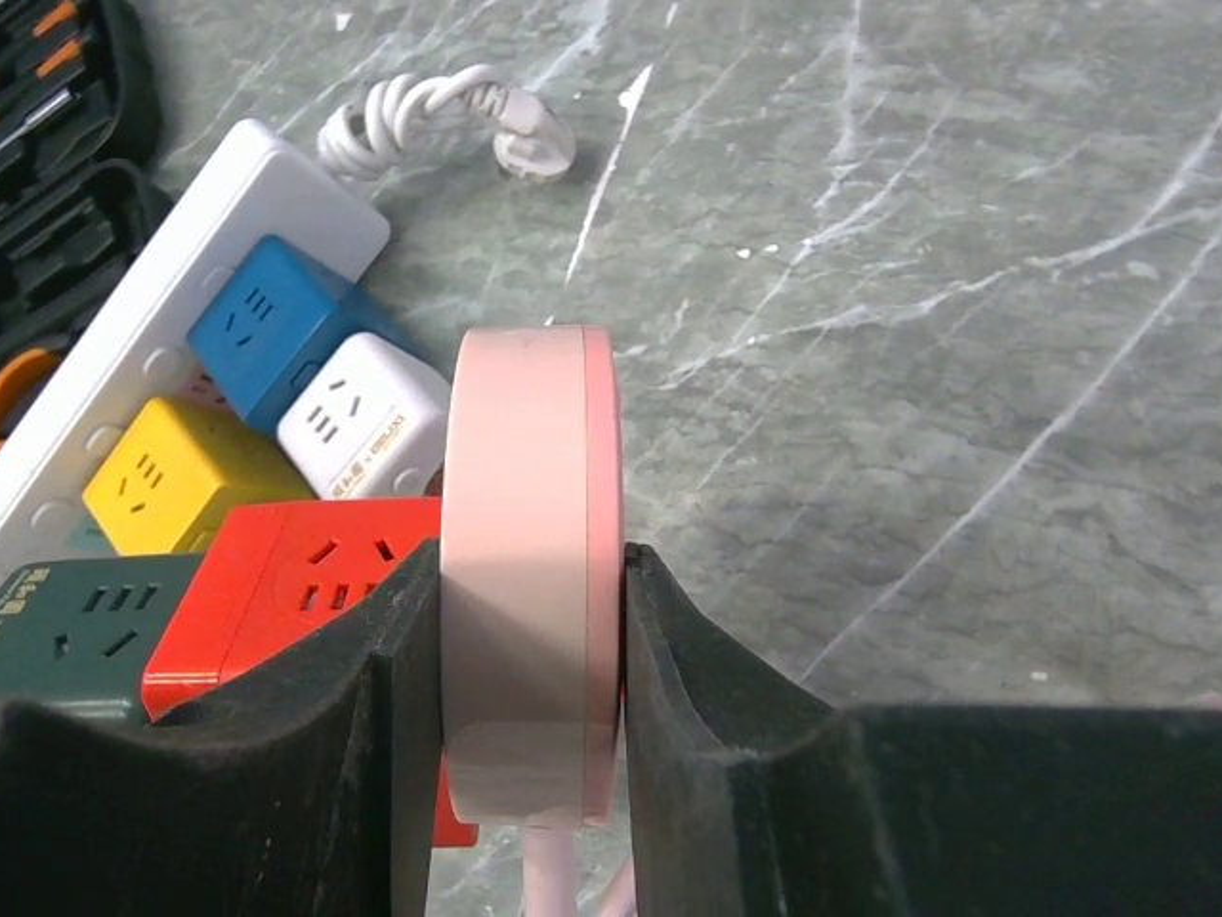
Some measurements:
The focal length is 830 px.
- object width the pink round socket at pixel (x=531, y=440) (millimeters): 27
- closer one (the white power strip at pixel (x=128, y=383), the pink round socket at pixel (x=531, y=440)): pink round socket
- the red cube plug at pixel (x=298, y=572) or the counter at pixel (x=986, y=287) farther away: counter
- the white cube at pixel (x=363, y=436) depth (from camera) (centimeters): 30.1
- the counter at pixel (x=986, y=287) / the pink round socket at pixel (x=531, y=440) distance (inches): 8.8
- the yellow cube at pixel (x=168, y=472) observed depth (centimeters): 33.4
